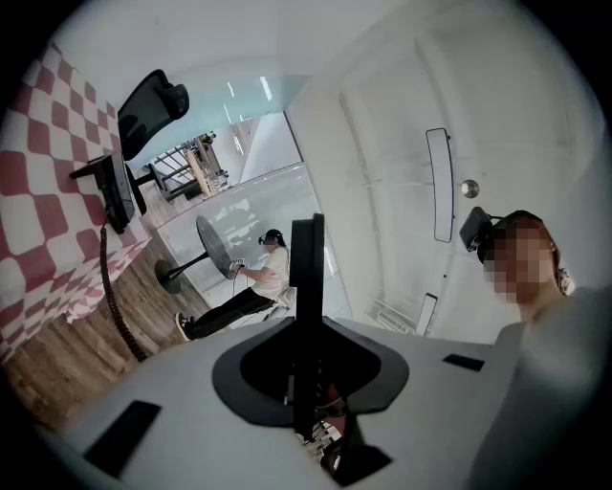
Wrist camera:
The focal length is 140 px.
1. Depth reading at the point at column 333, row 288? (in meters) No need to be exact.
3.1
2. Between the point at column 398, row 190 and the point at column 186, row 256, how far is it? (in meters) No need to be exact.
3.3
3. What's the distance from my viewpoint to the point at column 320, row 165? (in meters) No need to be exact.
2.2
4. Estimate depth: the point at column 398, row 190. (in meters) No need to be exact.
2.0
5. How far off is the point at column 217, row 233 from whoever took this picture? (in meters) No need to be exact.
1.8
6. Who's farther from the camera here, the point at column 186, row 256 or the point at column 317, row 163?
point at column 317, row 163
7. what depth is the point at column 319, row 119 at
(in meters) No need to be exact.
2.0
